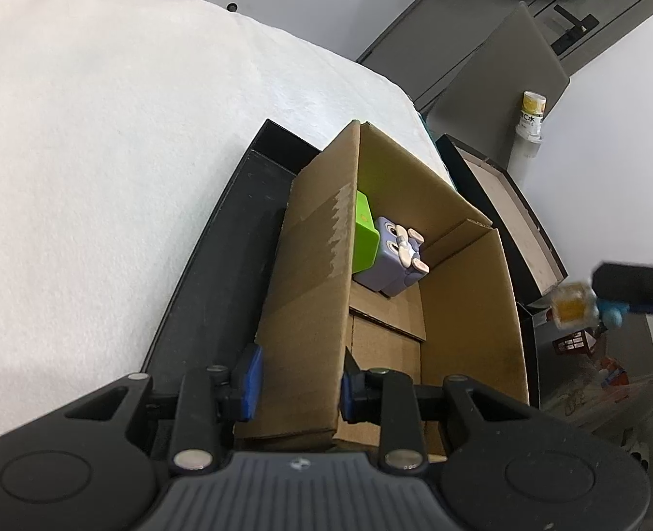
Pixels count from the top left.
depth to the surface at (x=196, y=249) - 189 mm
the surface at (x=71, y=62) distance from viewpoint - 214 mm
the surface at (x=493, y=315) camera distance - 237 mm
3D dist the surface at (x=524, y=295) to the surface at (x=204, y=133) - 533 mm
